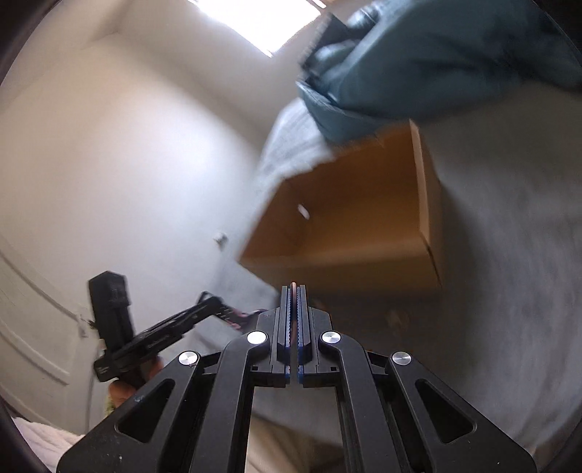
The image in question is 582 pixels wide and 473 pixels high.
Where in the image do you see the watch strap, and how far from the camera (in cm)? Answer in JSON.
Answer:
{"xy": [233, 314], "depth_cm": 25.5}

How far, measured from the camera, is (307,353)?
0.076 m

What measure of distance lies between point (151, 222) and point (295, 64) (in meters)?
1.688

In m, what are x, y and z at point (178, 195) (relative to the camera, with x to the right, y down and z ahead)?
(-0.839, -0.311, 1.406)

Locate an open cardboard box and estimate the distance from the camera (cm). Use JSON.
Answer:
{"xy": [346, 218], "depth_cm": 43.0}

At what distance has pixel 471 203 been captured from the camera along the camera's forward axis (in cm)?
24.9

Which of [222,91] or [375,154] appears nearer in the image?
[375,154]

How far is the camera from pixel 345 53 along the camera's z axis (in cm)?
51.1

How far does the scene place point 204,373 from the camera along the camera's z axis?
0.065 meters

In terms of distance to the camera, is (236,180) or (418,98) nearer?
(418,98)

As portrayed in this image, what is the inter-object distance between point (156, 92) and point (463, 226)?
222.5cm

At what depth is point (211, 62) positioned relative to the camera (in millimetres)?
1482

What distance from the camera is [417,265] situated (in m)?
0.185

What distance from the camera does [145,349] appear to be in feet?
0.535

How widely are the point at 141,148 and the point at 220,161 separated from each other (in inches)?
26.98

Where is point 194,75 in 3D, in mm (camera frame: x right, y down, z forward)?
(-1018, -1626, 1602)

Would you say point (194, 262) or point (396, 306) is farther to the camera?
point (194, 262)

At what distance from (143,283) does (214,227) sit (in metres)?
0.660

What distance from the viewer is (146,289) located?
1120 millimetres
